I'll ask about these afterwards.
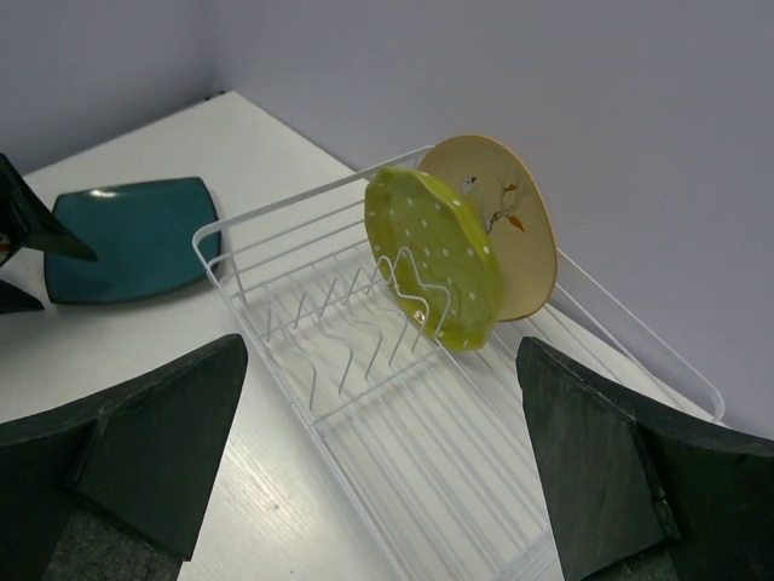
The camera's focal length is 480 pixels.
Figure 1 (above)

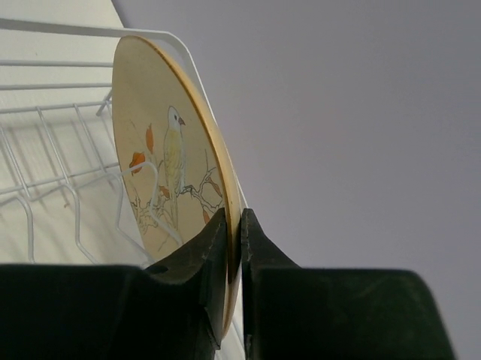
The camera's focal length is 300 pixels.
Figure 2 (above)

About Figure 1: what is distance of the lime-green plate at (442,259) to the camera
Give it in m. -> 0.448
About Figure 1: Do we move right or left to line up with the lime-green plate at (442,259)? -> right
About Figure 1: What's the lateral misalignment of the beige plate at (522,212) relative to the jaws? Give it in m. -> 0.121 to the right
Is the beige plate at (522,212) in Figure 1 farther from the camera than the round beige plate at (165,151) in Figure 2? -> yes
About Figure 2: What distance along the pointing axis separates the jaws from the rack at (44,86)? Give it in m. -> 0.153
